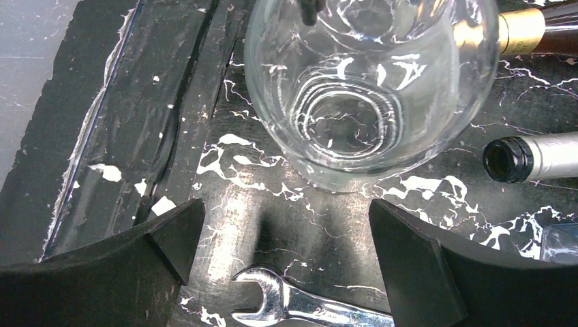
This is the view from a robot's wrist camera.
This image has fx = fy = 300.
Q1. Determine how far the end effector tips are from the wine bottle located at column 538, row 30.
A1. About 8.3 inches.

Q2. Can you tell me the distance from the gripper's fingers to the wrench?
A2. About 4.4 inches.

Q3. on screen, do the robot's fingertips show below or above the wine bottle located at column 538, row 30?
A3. Below.

